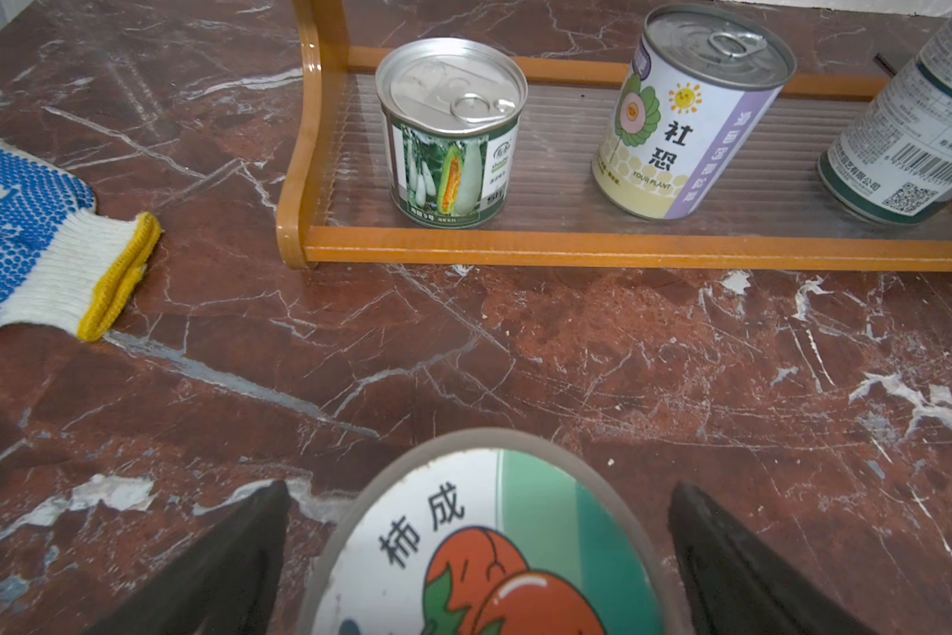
left or right of the jaws: the tall can located at (936, 114)
Tell me briefly. Should be right.
what's the forward distance to the tall can located at (936, 114) from the fingertips along the gripper's pointing direction
Tell me briefly. Roughly 16.8 cm ahead of the tips.
